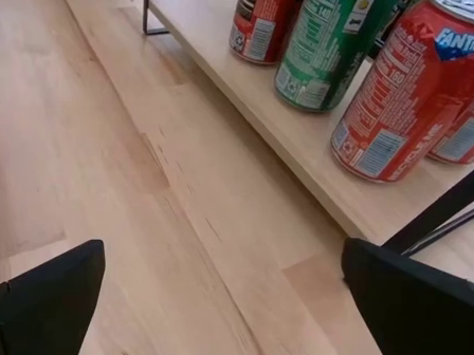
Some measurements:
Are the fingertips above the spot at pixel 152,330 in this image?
yes

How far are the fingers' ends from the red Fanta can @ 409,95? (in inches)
6.9 inches

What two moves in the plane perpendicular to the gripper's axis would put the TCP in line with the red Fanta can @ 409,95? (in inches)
right 4.7 inches, up 1.5 inches

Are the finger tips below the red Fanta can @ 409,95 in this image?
yes

